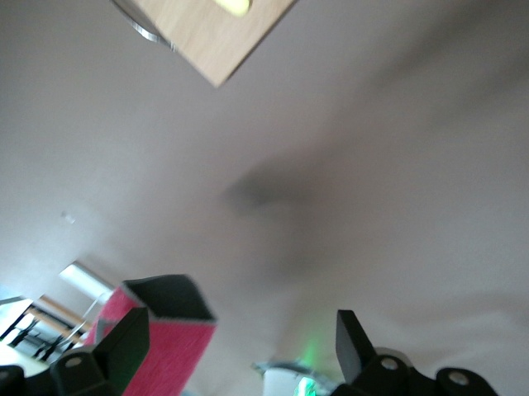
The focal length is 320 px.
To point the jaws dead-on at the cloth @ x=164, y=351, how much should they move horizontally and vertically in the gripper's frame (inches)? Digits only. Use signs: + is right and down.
[-2.3, 2.0]
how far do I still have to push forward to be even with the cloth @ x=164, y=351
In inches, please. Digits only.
2.0
